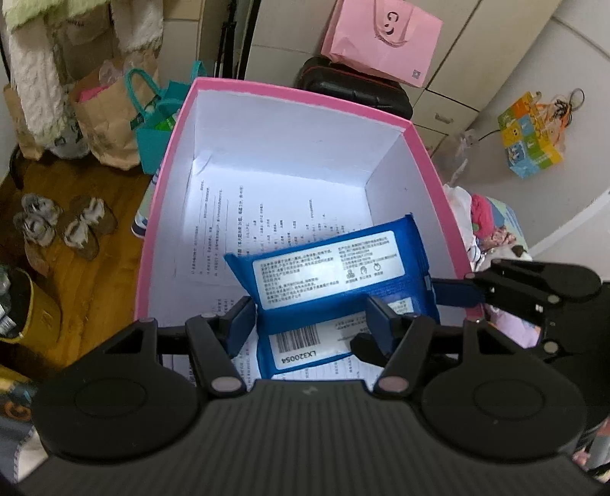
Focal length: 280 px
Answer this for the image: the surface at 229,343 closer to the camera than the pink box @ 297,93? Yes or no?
Yes
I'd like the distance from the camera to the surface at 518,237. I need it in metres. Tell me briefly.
Seen from the camera, the surface at 518,237 lies at a depth of 0.405 metres.
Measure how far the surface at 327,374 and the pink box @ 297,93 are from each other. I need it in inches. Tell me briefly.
The real-world distance between the surface at 327,374 and the pink box @ 297,93 is approximately 9.1 inches.
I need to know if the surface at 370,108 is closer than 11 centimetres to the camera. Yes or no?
No
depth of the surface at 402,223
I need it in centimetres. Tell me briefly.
The distance from the camera to the surface at 402,223 is 17.9 centimetres.
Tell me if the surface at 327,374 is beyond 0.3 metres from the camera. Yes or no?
No
